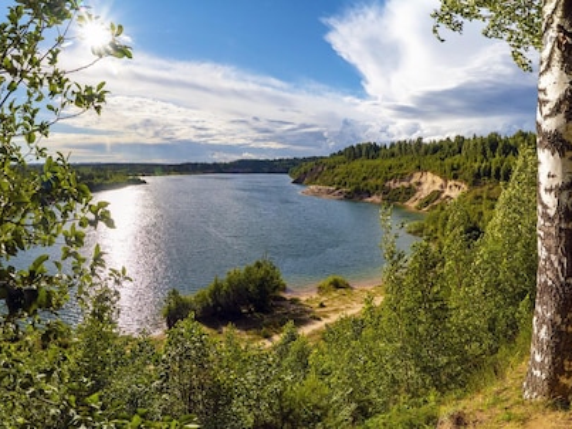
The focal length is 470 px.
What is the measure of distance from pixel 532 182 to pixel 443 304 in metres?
9.25

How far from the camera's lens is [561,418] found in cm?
740

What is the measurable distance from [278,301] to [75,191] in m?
60.9

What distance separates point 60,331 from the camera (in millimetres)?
4233

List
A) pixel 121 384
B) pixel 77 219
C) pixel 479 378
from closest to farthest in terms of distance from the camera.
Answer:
pixel 77 219 → pixel 479 378 → pixel 121 384

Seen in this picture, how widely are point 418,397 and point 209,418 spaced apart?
6.06 metres

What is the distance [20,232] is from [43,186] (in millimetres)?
395

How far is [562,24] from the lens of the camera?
6824mm

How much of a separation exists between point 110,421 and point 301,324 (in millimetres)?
53788

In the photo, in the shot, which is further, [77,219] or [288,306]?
[288,306]

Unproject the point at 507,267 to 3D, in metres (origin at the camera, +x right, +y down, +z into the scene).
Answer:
(8.19, 1.98, 16.69)

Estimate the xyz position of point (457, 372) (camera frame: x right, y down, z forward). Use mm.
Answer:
(4906, 4523, 13029)

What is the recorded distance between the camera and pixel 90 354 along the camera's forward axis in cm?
1603

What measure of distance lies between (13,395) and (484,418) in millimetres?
7659

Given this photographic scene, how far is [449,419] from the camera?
9.08 m

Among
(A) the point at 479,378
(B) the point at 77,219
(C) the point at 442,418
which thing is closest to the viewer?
(B) the point at 77,219

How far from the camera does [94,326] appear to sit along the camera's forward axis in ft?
49.9

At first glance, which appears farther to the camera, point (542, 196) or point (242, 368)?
point (242, 368)

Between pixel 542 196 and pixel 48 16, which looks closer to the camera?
pixel 48 16

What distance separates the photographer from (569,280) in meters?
7.01

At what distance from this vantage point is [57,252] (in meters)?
79.6

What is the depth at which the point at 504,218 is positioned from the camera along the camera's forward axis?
744 inches

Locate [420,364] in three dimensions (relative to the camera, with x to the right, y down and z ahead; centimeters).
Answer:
(391, 433, 1331)
